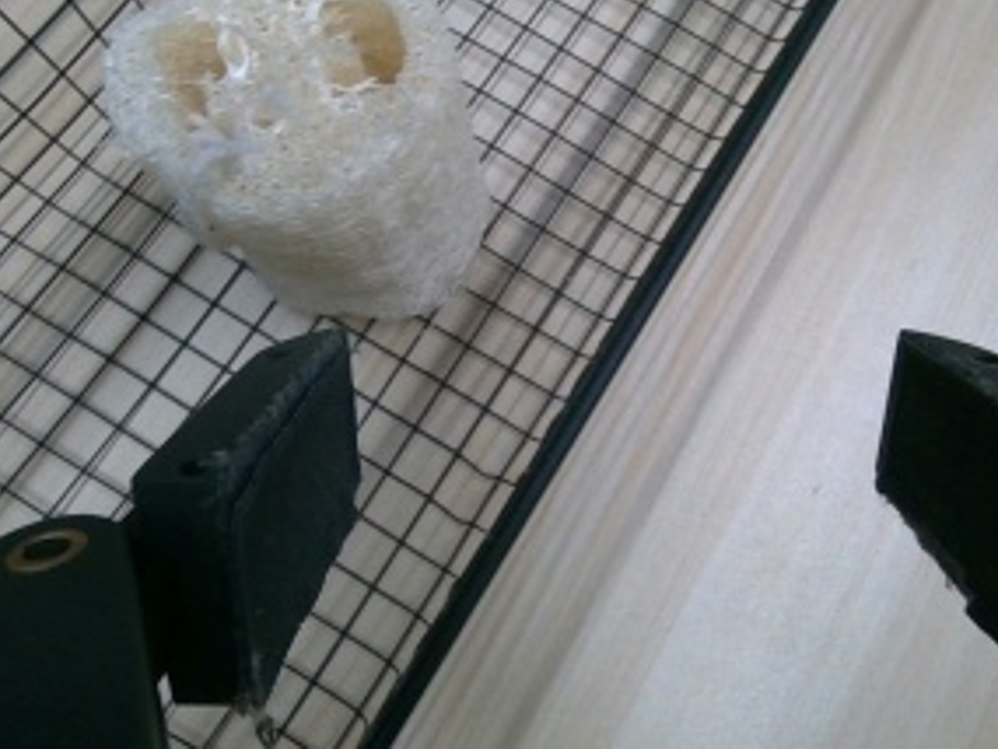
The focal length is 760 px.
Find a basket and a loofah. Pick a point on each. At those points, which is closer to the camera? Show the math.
Basket: at (36, 323), depth ≈ 19.8 cm
Loofah: at (281, 78), depth ≈ 13.3 cm
Comparison: 13.3 < 19.8
Answer: loofah
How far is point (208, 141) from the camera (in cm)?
12.5
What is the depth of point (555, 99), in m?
0.228
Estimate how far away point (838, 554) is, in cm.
20.5
